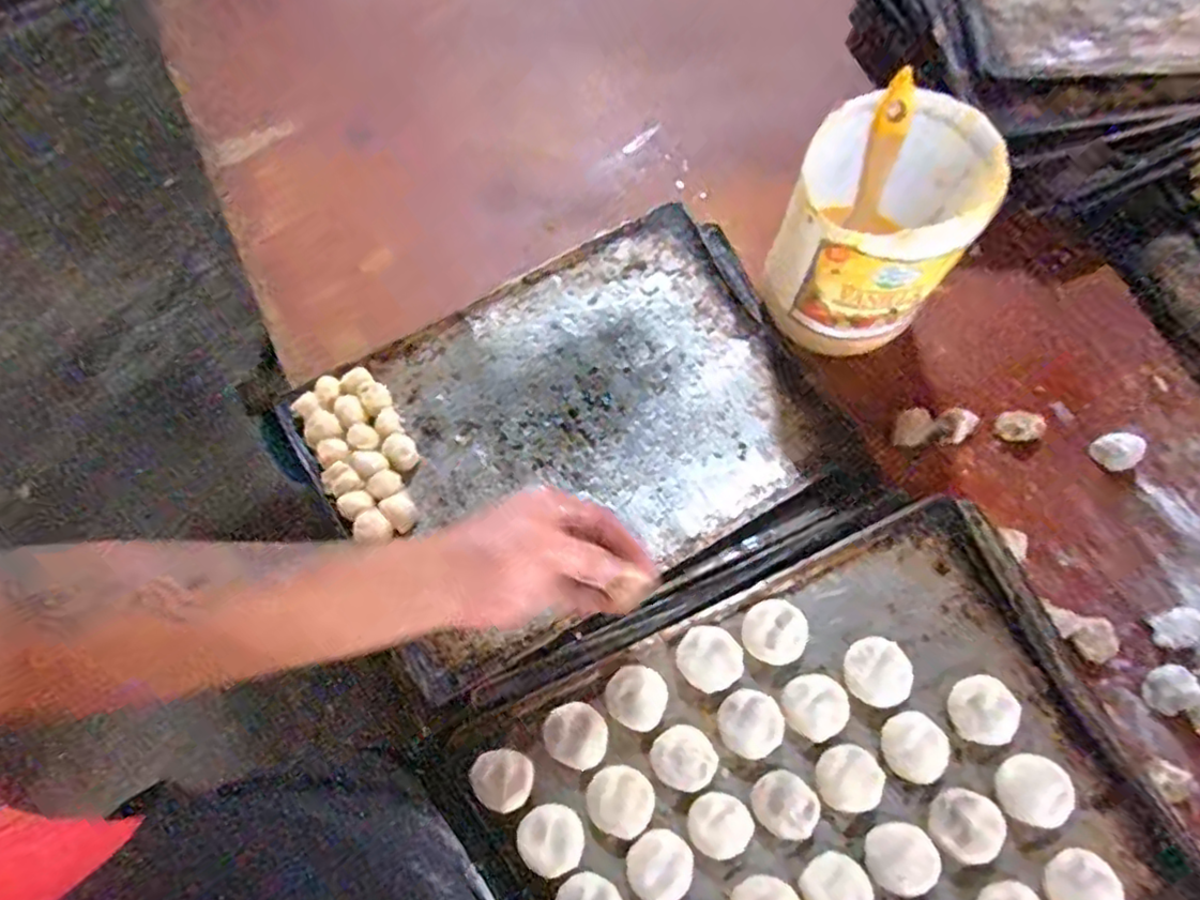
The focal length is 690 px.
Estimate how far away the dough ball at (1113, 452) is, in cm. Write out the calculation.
Opposite edges: (1087, 451), (1147, 451)
Actual span ~ 5.4 cm
Span in the image = 1147 - 1087 = 60 px
Distance = focal length * actual span / span in the image = 690 * 5.4 / 60 = 62.1 cm
